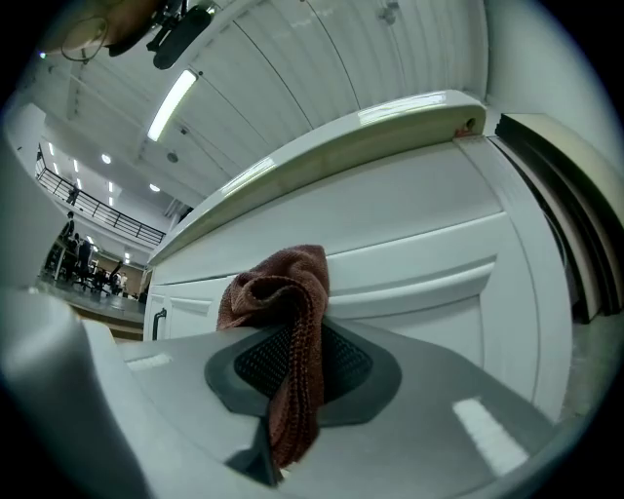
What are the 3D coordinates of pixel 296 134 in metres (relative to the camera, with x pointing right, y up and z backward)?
(-0.231, 1.724, -1.988)

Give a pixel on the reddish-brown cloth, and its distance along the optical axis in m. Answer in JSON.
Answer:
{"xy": [279, 292], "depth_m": 0.094}

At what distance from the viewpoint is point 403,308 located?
0.09m

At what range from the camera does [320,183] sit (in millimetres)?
163

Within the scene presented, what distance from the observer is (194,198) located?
2.63 metres

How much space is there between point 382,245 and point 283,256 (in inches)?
2.98

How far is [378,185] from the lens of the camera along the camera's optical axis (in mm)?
128

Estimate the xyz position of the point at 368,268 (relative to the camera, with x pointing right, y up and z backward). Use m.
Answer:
(0.041, -0.017, -0.103)

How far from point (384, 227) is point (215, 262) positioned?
234 millimetres

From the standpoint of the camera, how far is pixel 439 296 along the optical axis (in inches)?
3.04

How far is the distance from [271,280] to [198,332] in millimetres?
207

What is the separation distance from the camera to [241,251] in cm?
18.4

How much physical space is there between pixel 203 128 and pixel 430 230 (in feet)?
9.62

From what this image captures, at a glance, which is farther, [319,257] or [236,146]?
[236,146]

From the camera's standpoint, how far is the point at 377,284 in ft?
0.32

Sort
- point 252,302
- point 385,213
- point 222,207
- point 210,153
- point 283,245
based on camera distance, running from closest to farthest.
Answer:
point 252,302
point 385,213
point 283,245
point 222,207
point 210,153

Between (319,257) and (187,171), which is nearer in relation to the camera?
(319,257)

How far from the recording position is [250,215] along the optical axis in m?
0.20
